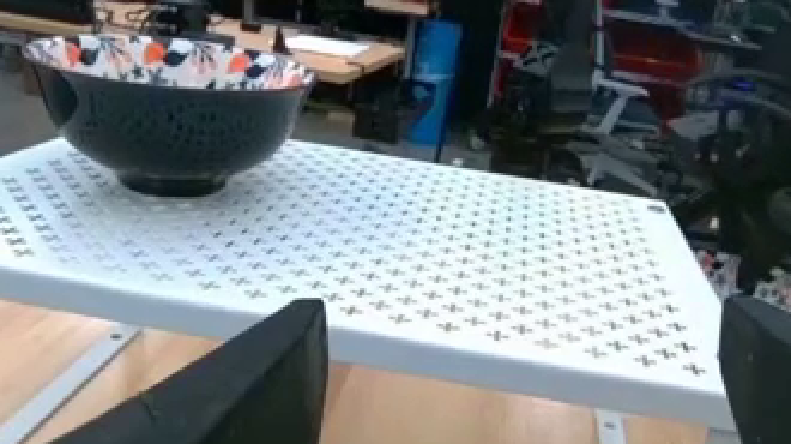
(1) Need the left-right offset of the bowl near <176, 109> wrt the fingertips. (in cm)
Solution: Left: 11.8 cm.
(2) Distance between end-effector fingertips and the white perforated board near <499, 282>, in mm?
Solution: About 182 mm.
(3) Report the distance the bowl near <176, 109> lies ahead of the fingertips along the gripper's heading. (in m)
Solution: About 0.189 m.
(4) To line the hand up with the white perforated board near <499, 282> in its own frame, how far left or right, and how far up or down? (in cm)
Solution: Right: 0.3 cm and down: 7.1 cm.
